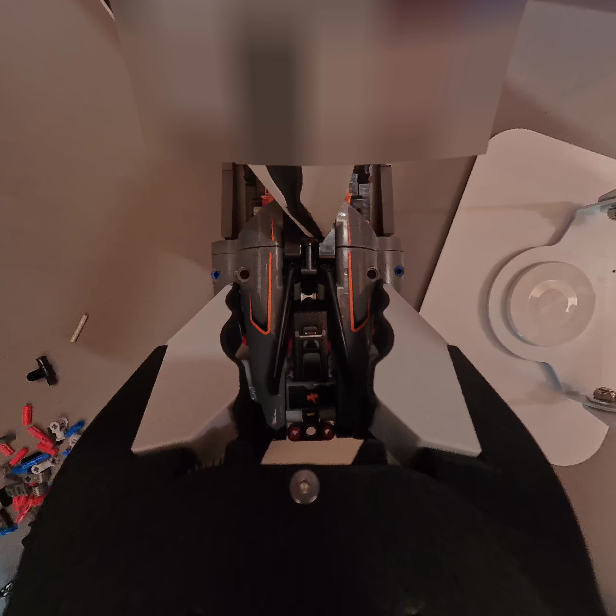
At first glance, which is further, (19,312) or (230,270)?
(19,312)

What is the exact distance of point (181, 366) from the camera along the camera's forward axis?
80mm

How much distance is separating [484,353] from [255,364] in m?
0.18

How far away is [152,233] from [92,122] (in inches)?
3.60

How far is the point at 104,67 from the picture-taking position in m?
0.19

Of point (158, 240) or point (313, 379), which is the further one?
point (158, 240)

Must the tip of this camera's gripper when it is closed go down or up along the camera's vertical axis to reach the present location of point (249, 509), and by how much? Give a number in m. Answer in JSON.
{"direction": "down", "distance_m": 0.051}

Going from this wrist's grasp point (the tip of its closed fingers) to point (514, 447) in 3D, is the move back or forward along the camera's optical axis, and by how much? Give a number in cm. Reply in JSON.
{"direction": "back", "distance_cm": 9.2}

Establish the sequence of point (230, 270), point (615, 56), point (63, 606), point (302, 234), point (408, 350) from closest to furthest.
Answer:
1. point (63, 606)
2. point (408, 350)
3. point (302, 234)
4. point (230, 270)
5. point (615, 56)

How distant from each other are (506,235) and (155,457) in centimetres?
24.3

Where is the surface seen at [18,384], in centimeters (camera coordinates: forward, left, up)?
(20.7, 23.2, -6.1)

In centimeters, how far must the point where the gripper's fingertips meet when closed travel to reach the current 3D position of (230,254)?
4.9

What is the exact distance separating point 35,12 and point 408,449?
0.36 metres

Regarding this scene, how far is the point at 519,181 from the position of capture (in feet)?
0.62

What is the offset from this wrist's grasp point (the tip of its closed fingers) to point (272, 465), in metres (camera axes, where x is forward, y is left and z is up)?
(-0.100, 0.008, -0.047)

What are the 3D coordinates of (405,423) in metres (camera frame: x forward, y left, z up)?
(0.065, -0.024, -0.029)

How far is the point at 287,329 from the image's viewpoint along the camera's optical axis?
12.3cm

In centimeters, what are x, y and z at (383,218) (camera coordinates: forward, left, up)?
(17.4, -5.1, 6.0)

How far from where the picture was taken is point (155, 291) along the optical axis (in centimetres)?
20.2

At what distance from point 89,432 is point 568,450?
11.91 inches

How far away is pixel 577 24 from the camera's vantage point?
0.18 m

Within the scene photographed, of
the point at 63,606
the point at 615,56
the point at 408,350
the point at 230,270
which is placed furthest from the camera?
the point at 615,56

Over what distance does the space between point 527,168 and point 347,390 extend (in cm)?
21.0

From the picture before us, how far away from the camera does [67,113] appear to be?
0.19 metres

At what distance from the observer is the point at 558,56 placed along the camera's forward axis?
186 millimetres

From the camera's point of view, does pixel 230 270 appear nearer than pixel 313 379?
No

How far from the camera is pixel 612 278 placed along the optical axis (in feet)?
0.63
